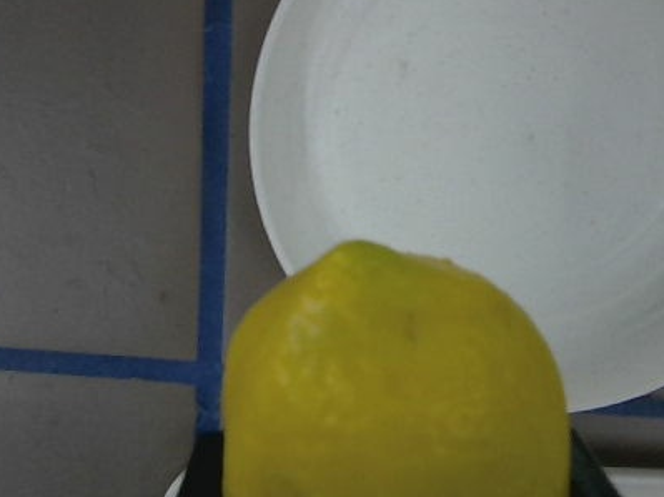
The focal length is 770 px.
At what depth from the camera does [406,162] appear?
11.13 inches

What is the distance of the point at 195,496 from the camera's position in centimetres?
13.2

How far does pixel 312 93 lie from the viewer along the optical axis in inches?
10.70

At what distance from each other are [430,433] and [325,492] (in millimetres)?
19

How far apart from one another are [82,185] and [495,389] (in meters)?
0.210

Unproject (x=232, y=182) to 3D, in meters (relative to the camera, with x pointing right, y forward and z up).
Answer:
(-0.038, 0.290, 0.025)

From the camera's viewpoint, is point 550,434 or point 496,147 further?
point 496,147

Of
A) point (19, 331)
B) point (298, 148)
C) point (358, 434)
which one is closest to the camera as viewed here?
point (358, 434)

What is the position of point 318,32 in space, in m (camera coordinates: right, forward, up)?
(-0.005, 0.263, 0.075)

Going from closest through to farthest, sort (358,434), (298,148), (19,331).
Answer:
1. (358,434)
2. (298,148)
3. (19,331)

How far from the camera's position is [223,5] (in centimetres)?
27.1

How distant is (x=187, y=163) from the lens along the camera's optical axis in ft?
0.945

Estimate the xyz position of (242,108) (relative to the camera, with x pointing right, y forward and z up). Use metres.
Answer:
(-0.033, 0.282, 0.051)

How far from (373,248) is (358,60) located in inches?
5.84

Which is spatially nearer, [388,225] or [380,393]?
[380,393]

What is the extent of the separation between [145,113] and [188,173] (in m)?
0.027

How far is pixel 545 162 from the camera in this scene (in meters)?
0.283

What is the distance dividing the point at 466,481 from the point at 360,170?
0.174m

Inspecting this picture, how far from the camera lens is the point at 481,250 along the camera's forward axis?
0.960ft

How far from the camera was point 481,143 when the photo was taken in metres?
0.281

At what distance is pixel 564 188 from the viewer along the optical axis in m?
0.286

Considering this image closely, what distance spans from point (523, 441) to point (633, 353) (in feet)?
0.599

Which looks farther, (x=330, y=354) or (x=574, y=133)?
(x=574, y=133)
